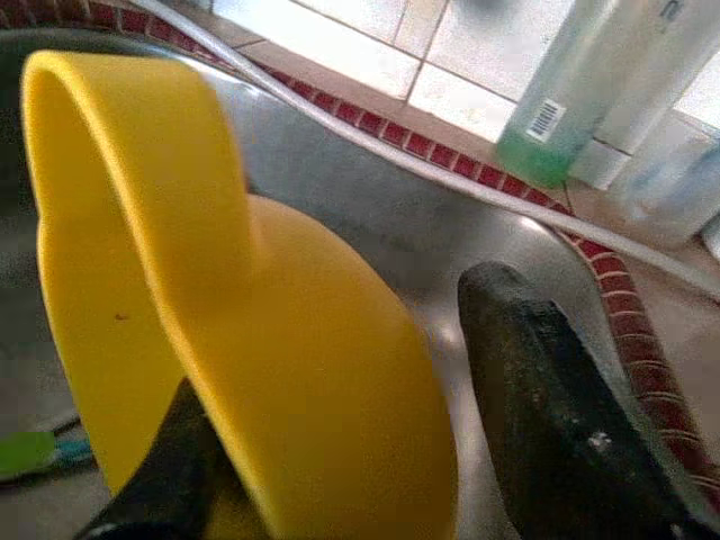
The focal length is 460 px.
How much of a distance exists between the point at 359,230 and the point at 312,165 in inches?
2.31

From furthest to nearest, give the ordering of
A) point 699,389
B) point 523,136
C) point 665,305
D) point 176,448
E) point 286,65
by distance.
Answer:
point 286,65 → point 523,136 → point 665,305 → point 699,389 → point 176,448

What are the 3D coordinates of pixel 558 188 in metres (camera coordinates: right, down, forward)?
(0.153, -0.058, 0.342)

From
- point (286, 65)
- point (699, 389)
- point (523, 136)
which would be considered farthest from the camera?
point (286, 65)

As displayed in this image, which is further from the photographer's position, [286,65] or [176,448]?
[286,65]

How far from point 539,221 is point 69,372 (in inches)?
10.83

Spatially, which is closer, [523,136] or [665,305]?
[665,305]

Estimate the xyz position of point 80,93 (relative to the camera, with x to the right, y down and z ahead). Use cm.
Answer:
(-3.7, -2.3, 6.0)

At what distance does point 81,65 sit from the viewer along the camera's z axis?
6.3cm

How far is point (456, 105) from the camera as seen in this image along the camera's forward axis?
37.4cm

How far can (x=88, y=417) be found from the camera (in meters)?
0.13

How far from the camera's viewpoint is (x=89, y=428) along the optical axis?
0.13m

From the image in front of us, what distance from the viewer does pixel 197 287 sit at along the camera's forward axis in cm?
6.0

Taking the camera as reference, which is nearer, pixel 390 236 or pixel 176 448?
pixel 176 448

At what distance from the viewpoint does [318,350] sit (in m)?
0.07

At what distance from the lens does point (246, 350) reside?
6.0 centimetres

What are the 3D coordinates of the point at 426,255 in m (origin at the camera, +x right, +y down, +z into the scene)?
(0.051, -0.006, 0.337)

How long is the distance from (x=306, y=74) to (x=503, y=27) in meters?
0.15

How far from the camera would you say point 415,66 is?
0.37 meters

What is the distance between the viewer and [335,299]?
72mm

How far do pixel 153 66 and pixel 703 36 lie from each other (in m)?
0.39

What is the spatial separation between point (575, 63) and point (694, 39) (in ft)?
0.34

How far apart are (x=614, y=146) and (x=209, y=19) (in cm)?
34.8
